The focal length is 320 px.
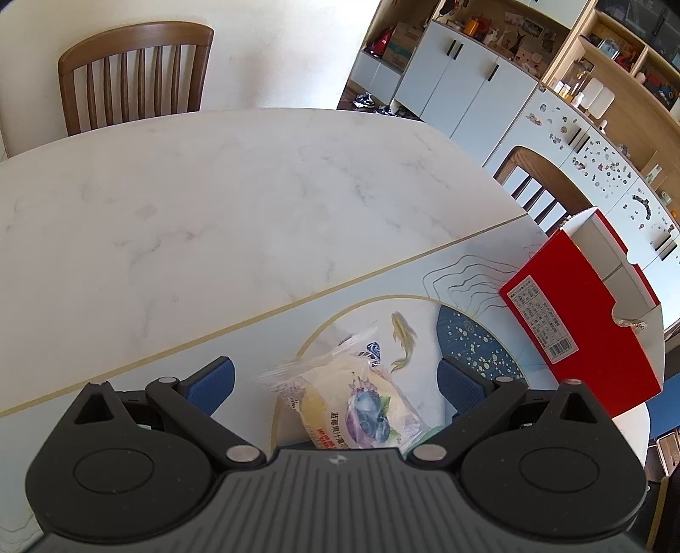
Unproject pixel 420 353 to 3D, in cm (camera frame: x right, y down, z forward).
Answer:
(6.6, 5.6, 24.4)

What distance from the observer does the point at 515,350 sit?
28.3cm

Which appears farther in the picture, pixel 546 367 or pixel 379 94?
pixel 379 94

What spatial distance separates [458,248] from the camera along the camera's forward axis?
34.5 cm

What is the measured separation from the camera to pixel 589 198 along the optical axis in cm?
137.8

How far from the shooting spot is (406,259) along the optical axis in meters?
0.303

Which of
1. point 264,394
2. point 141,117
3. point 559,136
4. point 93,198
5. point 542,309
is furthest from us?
point 559,136

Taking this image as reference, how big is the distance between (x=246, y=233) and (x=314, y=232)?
0.203ft

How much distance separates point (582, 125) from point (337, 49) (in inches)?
56.98

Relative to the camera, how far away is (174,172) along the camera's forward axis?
0.270 meters

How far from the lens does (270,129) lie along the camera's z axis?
0.363m

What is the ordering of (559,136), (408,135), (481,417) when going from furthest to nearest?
(559,136) > (408,135) > (481,417)

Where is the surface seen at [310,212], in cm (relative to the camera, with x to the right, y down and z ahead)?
(-2.5, -6.7, 29.7)

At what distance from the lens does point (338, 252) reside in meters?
0.278

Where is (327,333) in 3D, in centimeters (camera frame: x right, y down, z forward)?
(-0.7, 3.6, 22.9)

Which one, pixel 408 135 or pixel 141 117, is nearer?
pixel 408 135

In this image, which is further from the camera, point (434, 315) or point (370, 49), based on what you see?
point (370, 49)

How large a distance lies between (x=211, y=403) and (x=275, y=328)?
108 millimetres

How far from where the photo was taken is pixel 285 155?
0.340m

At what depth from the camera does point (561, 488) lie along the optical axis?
0.037m

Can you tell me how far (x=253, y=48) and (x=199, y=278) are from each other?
0.973 metres

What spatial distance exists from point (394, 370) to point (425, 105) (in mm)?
2440

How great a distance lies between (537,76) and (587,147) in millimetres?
571
